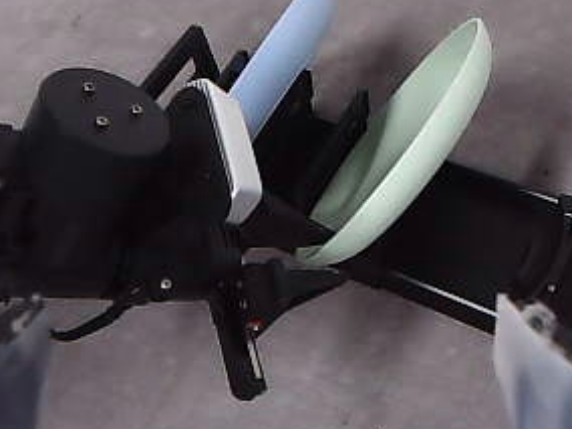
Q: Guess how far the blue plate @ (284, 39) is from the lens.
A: 22.5 inches
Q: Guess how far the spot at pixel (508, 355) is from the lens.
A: 5.2 inches
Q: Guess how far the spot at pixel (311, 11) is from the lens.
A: 23.2 inches
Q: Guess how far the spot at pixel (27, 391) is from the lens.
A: 4.7 inches
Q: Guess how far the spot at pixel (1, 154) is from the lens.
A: 16.0 inches
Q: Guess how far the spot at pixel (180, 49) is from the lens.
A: 27.6 inches
